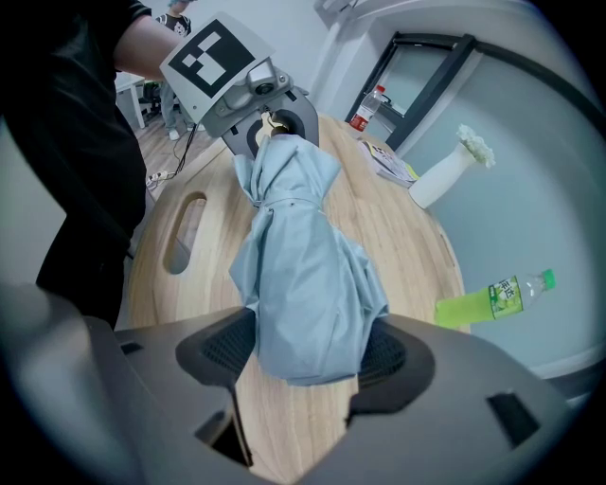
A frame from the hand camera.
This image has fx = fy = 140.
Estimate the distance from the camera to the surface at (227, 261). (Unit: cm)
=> 15.7 cm
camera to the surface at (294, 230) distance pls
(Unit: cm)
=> 9.8 cm
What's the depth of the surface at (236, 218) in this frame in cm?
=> 18.6 cm
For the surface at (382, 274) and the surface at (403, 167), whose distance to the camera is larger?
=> the surface at (403, 167)
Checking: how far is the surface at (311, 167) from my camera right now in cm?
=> 12.0 cm
